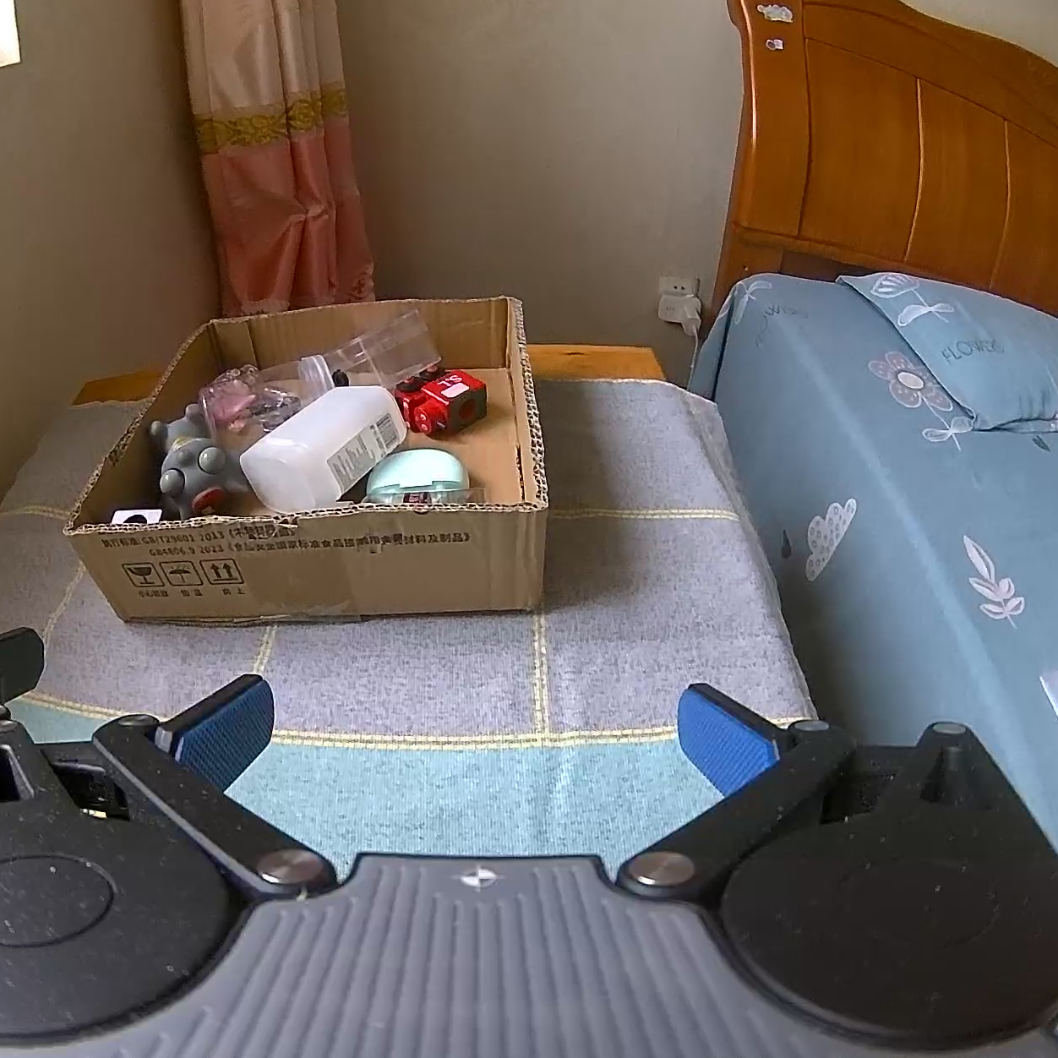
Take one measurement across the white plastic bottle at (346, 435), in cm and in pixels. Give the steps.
Real size ≈ 10.2 cm
Endpoints: (260, 498), (395, 401)
Size in pixels = √((395 − 260)² + (498 − 401)²) = 166 px
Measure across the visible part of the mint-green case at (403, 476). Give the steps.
Real size ≈ 5.8 cm
Endpoints: (368, 477), (468, 475)
Size in pixels = √((468 − 368)² + (477 − 475)²) = 100 px
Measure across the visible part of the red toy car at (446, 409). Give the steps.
Real size ≈ 4.2 cm
Endpoints: (435, 378), (455, 434)
Size in pixels = √((455 − 435)² + (434 − 378)²) = 59 px
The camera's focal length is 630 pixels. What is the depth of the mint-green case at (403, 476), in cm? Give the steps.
Depth = focal length × real size / size in pixels = 630 × 5.8 / 100 = 36.5 cm
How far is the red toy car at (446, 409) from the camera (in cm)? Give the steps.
Depth = focal length × real size / size in pixels = 630 × 4.2 / 59 = 44.8 cm
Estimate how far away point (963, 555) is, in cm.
51.3
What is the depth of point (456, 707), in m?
0.304
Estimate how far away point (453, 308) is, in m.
0.464
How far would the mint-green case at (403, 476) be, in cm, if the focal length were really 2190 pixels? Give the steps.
Depth = focal length × real size / size in pixels = 2190 × 5.8 / 100 = 127.0 cm
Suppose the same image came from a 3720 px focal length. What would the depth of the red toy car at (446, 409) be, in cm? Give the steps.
Depth = focal length × real size / size in pixels = 3720 × 4.2 / 59 = 264.8 cm
